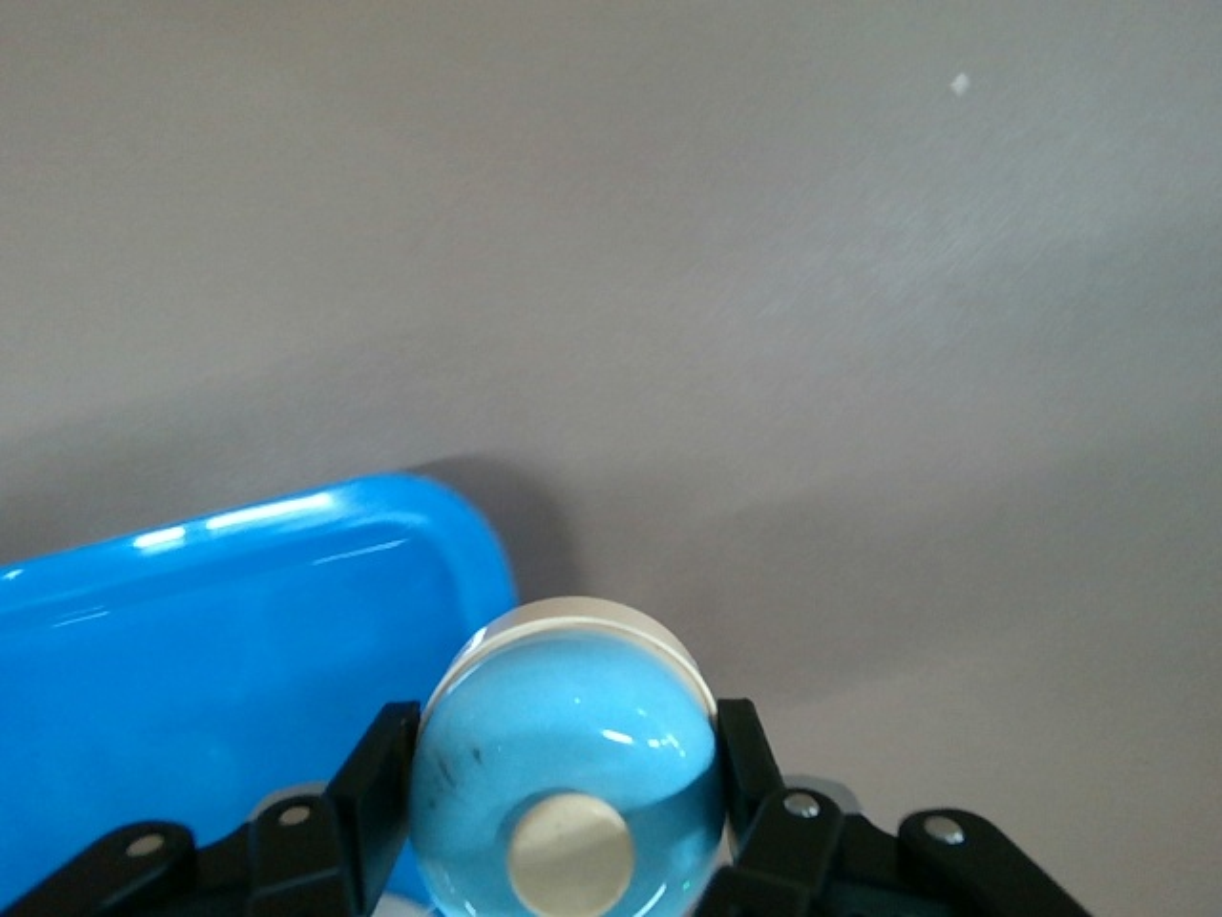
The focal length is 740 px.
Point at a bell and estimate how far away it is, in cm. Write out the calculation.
Location: (568, 770)
Edge pixels: (415, 756), (716, 756)
Apparent size = 716 - 415 = 301 px
Physical size ~ 5.3 cm
Distance = focal length * physical size / apparent size = 740 * 5.3 / 301 = 13.0 cm
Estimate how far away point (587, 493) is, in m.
0.245
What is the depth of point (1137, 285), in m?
0.232
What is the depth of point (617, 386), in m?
0.242
